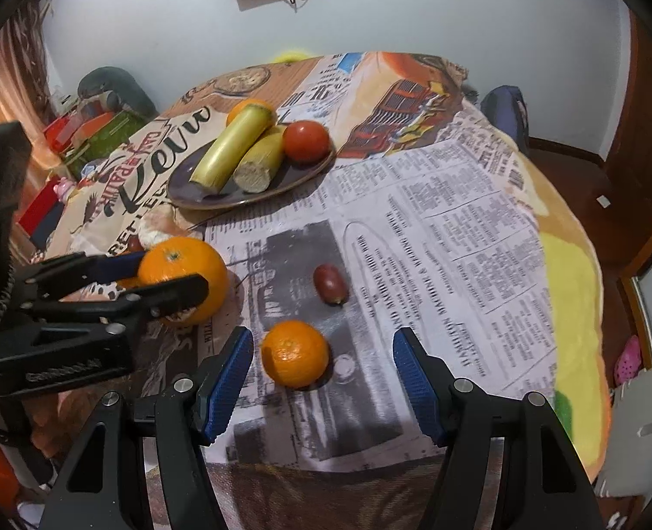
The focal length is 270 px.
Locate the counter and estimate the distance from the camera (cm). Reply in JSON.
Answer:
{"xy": [437, 240], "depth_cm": 18.7}

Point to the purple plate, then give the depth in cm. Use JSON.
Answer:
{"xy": [303, 175], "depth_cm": 24.4}

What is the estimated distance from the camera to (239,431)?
0.123m

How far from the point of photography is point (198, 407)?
2.48 inches

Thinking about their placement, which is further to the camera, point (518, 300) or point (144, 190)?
point (144, 190)

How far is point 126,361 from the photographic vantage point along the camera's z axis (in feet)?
0.234

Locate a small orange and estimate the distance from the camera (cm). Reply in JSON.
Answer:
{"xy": [295, 353], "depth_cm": 13.0}

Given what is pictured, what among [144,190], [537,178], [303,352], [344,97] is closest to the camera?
[303,352]

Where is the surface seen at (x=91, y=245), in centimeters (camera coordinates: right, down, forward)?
(-31.2, -2.7, 25.4)

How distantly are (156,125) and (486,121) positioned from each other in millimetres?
641

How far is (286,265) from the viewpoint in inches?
7.66

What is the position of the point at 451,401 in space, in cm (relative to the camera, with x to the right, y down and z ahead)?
(3.8, 4.1, 6.6)

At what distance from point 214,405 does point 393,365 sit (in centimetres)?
10.3

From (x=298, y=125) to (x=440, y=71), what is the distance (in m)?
0.375

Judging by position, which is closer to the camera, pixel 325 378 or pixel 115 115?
pixel 325 378

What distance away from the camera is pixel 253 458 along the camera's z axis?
0.374ft

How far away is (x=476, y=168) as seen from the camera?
0.738ft

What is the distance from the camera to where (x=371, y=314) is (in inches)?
6.39

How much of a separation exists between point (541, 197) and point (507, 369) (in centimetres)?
19.8

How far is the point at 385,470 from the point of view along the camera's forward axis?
0.107 m
